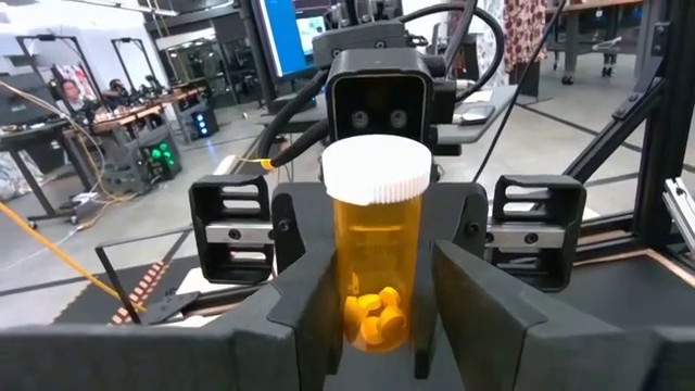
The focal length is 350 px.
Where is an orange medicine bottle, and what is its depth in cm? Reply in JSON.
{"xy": [377, 164], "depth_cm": 8.4}
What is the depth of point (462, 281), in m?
0.08
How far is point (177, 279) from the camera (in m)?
2.23
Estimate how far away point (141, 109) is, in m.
4.15
